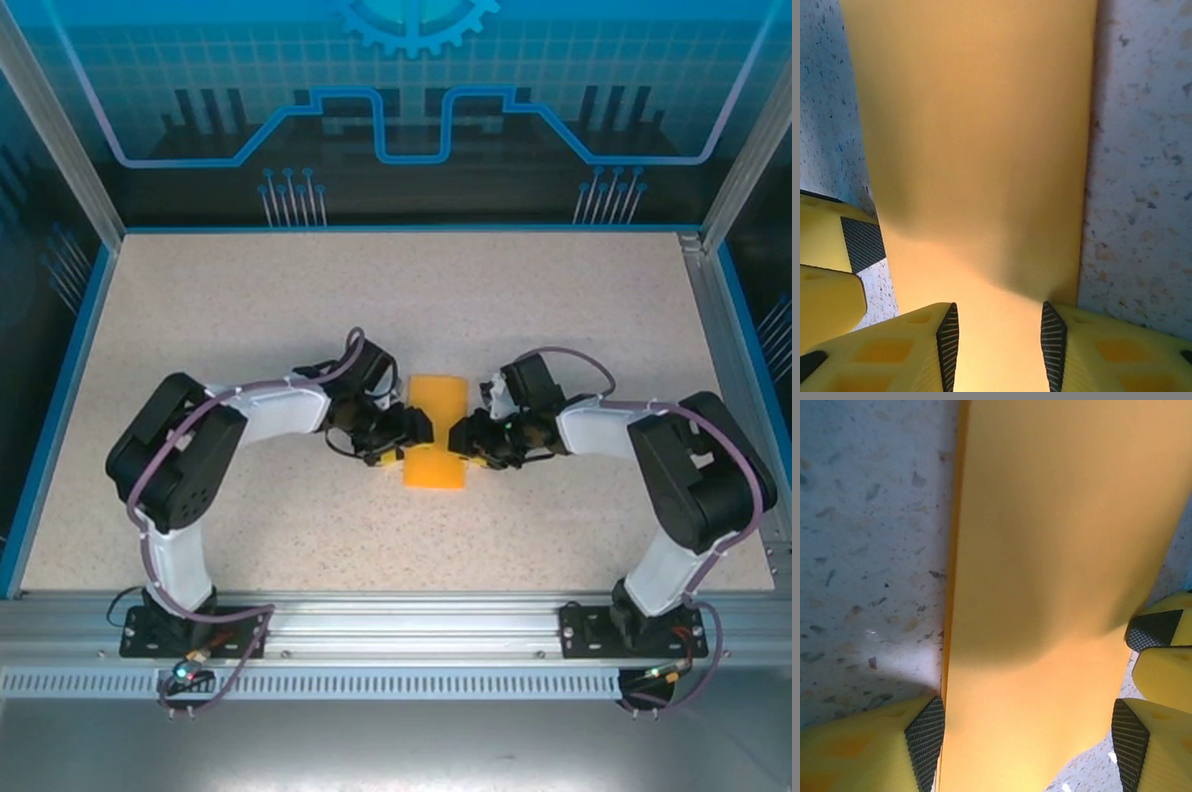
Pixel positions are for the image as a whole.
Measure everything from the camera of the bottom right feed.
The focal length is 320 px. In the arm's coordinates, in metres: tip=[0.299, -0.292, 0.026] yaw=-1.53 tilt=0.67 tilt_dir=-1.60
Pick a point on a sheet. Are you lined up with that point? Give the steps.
Sheet: at (1070, 523)
Spot straight below the gripper: (999, 684)
Gap right in the picture ≈ 0.026 m
Gap up in the picture ≈ 0.048 m
Picture right, in the arm's axes = (cos(yaw), sin(yaw)) = (cos(-1.53), sin(-1.53)) = (0.041, -0.999)
Picture up, in the arm's axes = (-sin(yaw), cos(yaw)) = (0.999, 0.041)
Move = gap right × picture right + gap up × picture up = 0.026 × (0.041, -0.999) + 0.048 × (0.999, 0.041) = (0.049, -0.024) m
New position = tip + move = (0.299, -0.292) + (0.049, -0.024) = (0.348, -0.316) m
Distance to move = √(0.049² + (-0.024)²) = 0.055 m
Lined up (within 0.02 m)? 0.055 ≥ 0.02, so no
